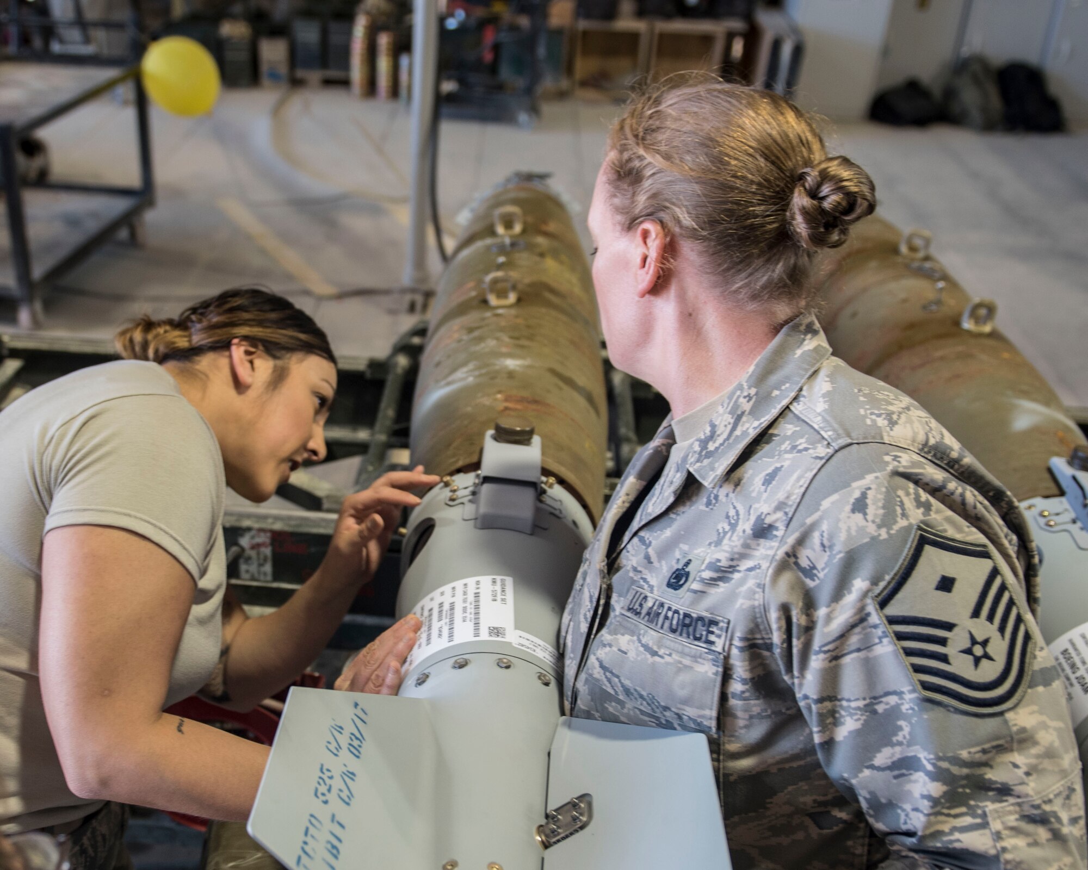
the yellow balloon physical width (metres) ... 0.24
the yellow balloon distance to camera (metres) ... 4.69
